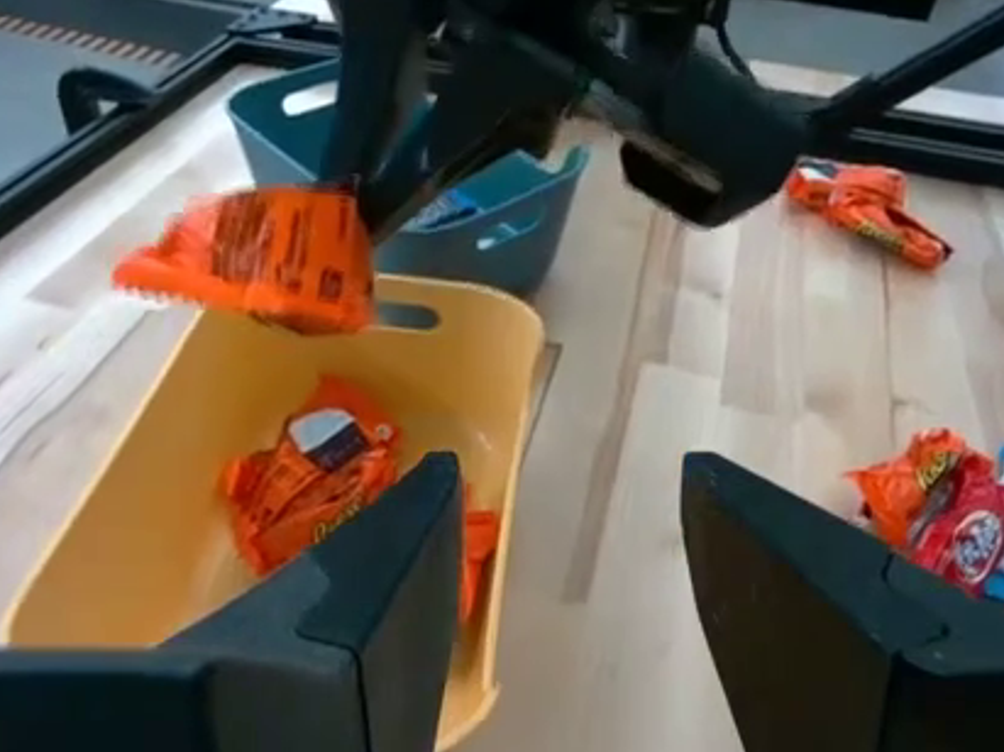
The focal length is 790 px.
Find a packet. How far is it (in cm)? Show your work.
Pixel: (260, 255)
Endpoints: (243, 194), (243, 311)
Span in pixels = 311 - 194 = 117 px
Actual span ≈ 2.7 cm
Depth = focal length * actual span / span in pixels = 790 * 2.7 / 117 = 18.2 cm
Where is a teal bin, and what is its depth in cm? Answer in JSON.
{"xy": [482, 238], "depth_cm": 40.4}
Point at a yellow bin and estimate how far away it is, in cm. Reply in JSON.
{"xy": [140, 570], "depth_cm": 28.5}
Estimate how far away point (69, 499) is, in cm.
35.1
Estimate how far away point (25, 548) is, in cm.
33.2
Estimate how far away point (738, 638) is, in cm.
8.6
